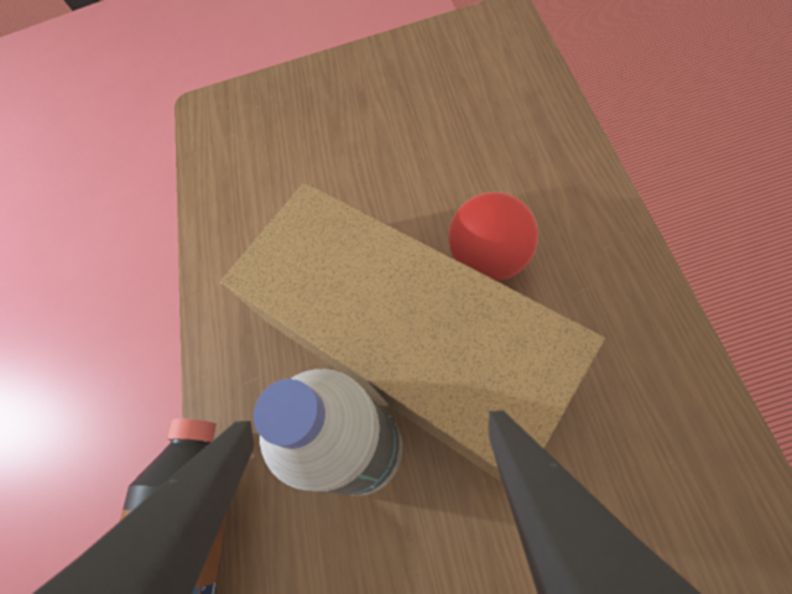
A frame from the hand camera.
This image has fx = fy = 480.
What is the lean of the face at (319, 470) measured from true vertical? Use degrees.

33°

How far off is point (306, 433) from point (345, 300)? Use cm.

11.6 centimeters

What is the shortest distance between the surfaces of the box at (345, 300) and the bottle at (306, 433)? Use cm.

0.5 centimeters

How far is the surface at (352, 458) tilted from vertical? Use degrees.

33°

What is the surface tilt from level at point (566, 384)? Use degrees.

0°

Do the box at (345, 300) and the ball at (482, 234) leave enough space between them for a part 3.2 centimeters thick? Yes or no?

no

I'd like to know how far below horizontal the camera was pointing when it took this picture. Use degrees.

64°

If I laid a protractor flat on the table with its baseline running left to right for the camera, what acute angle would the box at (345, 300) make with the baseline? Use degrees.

35°

